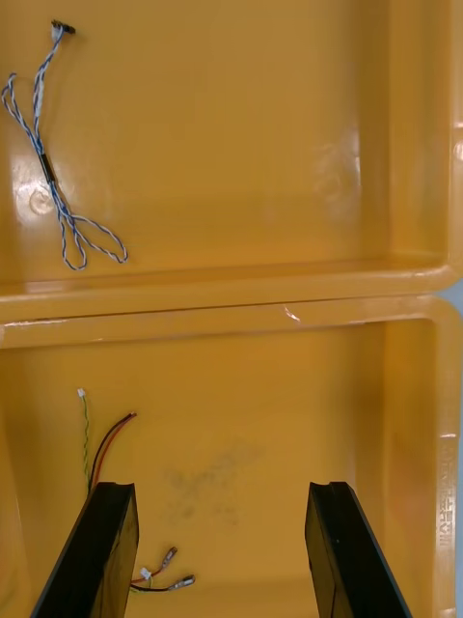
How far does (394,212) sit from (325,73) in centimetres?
11.1

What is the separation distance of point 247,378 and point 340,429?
0.09 metres

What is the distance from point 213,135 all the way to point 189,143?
18 mm

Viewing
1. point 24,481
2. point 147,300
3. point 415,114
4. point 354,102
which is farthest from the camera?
point 24,481

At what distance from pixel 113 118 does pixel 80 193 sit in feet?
0.19

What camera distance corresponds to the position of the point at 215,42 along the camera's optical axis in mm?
261

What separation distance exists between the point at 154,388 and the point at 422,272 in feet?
0.67

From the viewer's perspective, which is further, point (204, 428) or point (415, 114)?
point (204, 428)

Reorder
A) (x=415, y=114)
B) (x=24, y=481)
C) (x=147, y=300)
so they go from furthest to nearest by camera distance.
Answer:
(x=24, y=481), (x=415, y=114), (x=147, y=300)

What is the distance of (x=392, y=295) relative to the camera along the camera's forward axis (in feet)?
0.74

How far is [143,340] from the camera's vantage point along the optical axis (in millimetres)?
290

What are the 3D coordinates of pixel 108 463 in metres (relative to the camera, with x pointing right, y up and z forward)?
(-0.091, -0.123, 0.302)

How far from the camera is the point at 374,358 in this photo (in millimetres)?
298

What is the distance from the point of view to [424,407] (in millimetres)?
248

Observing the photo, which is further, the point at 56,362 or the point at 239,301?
the point at 56,362

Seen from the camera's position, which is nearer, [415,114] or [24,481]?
[415,114]

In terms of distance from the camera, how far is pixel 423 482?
0.26m

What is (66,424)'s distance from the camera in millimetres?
297

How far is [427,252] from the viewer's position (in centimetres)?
24.2

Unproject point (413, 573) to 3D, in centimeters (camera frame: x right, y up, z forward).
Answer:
(14.0, -19.5, 27.8)

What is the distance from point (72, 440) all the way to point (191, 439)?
0.09m

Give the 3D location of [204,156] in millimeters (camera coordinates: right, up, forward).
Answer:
(-13, 108, 272)

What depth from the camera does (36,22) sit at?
0.836 ft
